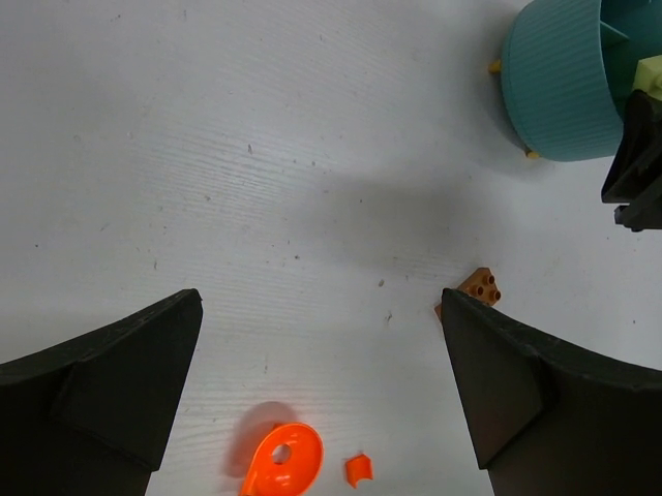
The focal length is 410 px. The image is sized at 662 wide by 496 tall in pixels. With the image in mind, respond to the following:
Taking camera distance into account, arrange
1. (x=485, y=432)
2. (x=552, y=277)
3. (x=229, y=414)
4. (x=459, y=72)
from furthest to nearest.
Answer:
(x=552, y=277), (x=459, y=72), (x=229, y=414), (x=485, y=432)

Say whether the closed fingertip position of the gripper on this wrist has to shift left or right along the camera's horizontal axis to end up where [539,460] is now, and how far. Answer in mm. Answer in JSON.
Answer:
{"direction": "right", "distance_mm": 46}

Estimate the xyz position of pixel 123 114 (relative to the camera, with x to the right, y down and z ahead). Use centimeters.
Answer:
(-11.0, -7.3, 21.0)

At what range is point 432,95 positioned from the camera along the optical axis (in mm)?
320

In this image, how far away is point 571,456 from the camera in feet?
0.225

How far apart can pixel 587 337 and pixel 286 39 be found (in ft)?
1.394

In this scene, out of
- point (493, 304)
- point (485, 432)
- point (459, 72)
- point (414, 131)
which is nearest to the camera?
point (485, 432)

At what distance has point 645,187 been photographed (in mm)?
228

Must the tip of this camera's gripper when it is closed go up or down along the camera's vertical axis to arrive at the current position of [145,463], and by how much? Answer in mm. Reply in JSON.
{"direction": "down", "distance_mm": 40}

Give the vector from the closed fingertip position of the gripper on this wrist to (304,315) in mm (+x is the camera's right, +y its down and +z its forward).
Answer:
(-13, 24, 116)

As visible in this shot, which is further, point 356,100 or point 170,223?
point 356,100

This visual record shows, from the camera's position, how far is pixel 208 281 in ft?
0.767

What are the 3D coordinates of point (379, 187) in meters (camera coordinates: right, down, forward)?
(0.033, -0.048, 0.295)

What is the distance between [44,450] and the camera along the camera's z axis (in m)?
0.072

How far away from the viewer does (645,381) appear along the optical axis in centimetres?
6.1

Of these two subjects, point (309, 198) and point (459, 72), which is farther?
point (459, 72)

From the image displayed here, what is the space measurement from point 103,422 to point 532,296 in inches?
15.16

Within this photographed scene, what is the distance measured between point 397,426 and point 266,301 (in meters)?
0.147

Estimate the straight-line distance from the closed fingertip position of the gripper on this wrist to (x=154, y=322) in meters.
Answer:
0.057

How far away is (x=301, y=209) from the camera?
0.264 metres

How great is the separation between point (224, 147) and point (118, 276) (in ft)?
0.306

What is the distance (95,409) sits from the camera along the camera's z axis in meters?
0.086

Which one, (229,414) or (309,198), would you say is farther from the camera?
(309,198)

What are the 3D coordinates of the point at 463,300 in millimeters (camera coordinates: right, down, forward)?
(41, 14, 126)

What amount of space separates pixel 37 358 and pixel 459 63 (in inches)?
13.80

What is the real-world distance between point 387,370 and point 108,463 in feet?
0.761

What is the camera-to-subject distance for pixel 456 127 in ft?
1.095
